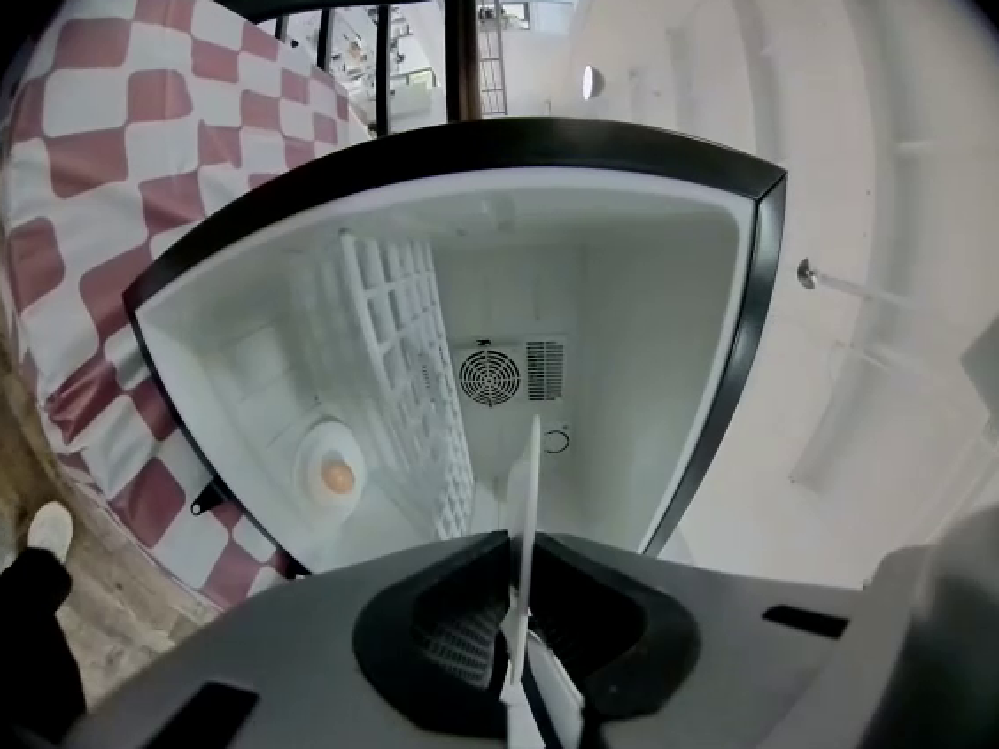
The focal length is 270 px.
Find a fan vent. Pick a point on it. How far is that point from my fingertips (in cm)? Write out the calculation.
Where the fingertips would meet: pixel (540, 530), depth ≈ 11.0 cm
Fan vent: pixel (489, 376), depth ≈ 33.9 cm
Forward = object depth - fingertip depth = 33.9 - 11.0 = 22.9 cm
Right of the fingertips ≈ -4.9 cm
Down from the fingertips ≈ -9.3 cm
Distance = √(forward² + right² + down²) = √(22.9² + (-4.9)² + (-9.3)²) = 25.2 cm
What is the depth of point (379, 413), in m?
0.38
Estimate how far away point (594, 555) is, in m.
0.08
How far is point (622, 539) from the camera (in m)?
0.25
